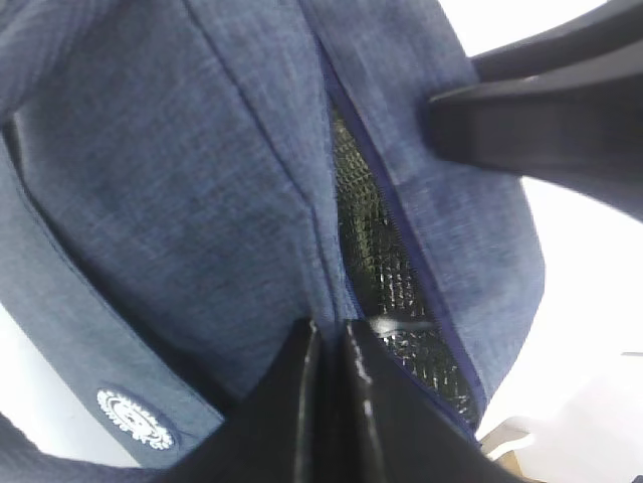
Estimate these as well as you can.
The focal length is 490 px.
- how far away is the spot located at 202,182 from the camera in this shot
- ~11.3 cm.
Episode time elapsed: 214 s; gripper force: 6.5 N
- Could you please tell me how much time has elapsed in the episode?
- 214 seconds
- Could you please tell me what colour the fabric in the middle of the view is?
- The fabric is dark navy blue.
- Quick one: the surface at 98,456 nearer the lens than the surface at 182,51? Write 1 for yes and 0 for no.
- 0
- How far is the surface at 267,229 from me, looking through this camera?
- ~11.0 cm.
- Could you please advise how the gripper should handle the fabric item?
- Pinch a fold of the fabric gently and lift it slowly so that it doesn't snag or slip.
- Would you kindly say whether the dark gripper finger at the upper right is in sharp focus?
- No, it looks blurry.
